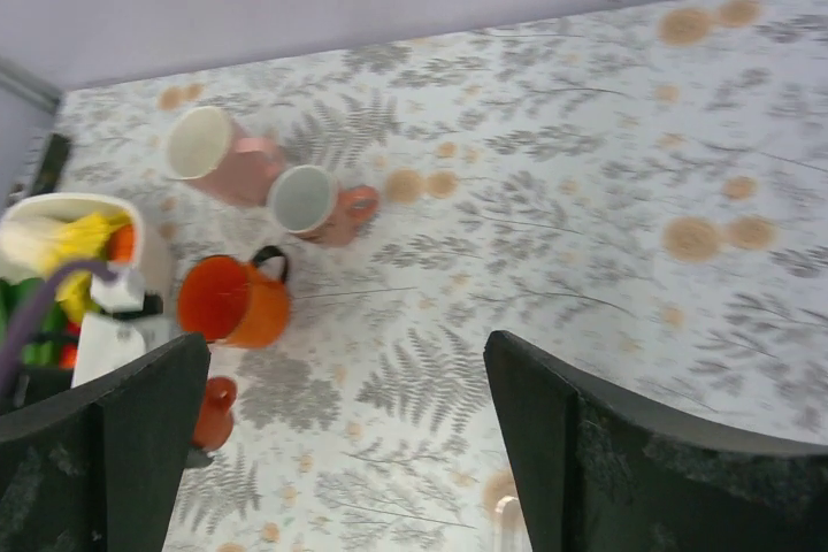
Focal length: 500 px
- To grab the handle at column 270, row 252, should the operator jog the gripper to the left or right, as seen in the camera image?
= left
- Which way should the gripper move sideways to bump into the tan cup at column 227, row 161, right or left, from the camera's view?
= left
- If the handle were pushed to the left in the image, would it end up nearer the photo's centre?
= no
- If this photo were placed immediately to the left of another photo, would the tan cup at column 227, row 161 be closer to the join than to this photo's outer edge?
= no
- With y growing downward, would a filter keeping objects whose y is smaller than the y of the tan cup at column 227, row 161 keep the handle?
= no
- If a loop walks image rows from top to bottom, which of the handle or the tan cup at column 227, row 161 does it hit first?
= the tan cup
